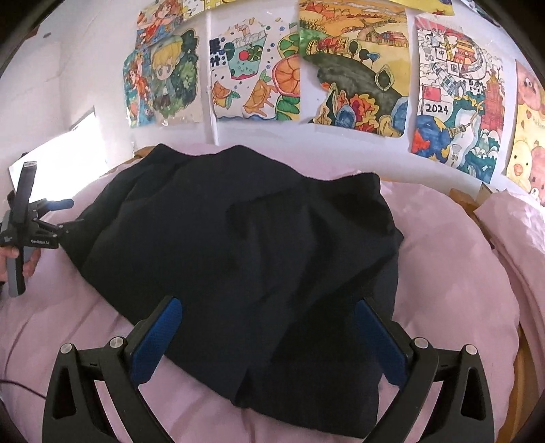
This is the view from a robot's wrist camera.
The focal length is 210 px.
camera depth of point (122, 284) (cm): 18.7
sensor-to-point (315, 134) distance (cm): 46.8
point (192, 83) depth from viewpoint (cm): 48.9
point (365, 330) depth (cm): 9.2
